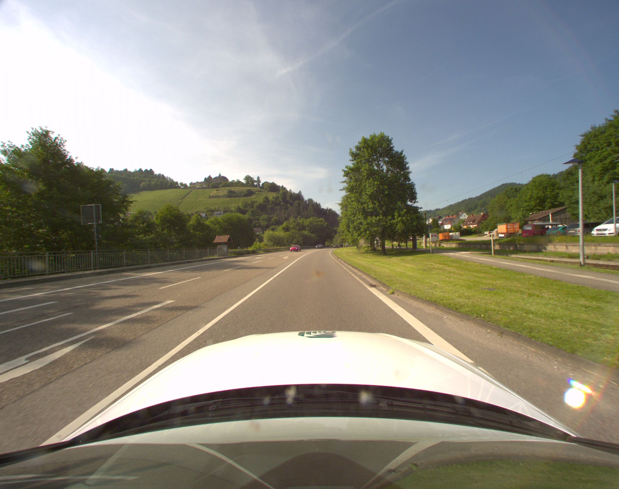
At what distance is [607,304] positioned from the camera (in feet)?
16.0

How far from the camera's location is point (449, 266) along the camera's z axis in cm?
1286

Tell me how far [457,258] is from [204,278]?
54.5 feet

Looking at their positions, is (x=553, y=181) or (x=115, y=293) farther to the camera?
(x=553, y=181)

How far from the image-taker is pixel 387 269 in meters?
12.7

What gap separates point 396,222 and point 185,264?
2084cm

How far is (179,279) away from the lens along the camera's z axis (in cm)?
1085

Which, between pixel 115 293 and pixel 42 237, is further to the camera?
pixel 42 237

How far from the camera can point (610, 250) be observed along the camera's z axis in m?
18.3

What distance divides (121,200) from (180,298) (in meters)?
25.5

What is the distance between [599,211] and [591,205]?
5.11 ft

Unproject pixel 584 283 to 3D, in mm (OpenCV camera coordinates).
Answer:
(8100, 1188, 6946)

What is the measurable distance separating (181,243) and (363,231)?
36382mm

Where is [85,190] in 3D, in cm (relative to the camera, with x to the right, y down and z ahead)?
(-1982, -451, 2012)

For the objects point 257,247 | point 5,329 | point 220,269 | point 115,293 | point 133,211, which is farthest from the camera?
point 257,247

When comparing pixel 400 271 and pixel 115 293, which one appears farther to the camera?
pixel 400 271

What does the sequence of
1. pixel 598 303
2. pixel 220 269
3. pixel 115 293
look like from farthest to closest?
pixel 220 269 → pixel 115 293 → pixel 598 303

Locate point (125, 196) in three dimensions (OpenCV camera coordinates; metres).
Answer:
(-20.28, -5.00, 24.97)

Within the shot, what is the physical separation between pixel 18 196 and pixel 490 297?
27.6m

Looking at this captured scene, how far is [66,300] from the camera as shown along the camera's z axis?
6784mm

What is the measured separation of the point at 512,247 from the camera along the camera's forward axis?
92.8 feet

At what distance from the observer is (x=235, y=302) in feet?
20.1

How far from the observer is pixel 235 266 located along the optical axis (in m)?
17.3
